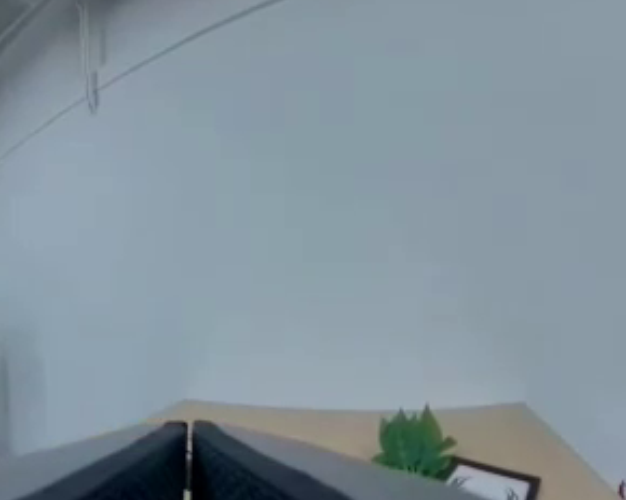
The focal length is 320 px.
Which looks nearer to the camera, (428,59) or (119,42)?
(428,59)

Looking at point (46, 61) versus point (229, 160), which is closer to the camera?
point (229, 160)

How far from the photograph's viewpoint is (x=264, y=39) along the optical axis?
40.91 inches

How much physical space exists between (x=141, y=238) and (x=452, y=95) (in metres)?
1.091

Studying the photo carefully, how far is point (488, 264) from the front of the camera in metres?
0.861

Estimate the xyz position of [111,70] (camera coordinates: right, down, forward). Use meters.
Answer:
(-0.848, -0.855, 1.181)

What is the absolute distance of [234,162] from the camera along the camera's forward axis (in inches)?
40.08

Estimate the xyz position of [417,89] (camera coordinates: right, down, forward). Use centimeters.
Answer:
(31.8, -44.9, 93.4)

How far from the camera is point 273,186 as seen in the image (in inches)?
38.83

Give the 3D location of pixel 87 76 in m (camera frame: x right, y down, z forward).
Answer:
(-0.994, -0.865, 1.188)

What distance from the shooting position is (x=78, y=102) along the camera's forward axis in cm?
120.5

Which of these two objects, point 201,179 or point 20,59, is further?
point 20,59

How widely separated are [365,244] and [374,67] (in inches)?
20.78

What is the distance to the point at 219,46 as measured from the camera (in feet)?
3.521

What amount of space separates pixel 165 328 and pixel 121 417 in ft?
1.411

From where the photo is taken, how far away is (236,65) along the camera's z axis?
1.052 meters

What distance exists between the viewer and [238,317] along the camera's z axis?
962mm

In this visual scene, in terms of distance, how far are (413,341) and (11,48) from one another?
9.294 ft

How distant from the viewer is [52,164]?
1.208 meters

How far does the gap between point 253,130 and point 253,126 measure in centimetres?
1.5

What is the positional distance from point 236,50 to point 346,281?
34.36 inches
